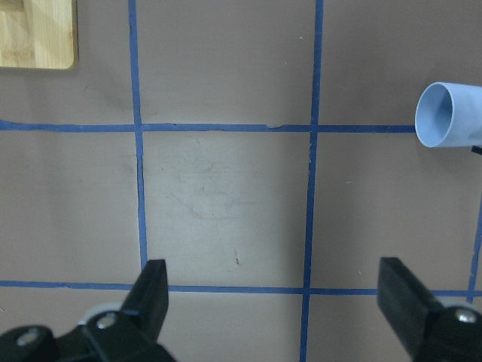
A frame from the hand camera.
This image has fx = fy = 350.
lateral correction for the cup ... Right
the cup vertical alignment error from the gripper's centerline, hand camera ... Up by 0.05 m
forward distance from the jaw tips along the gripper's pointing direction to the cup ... 0.26 m
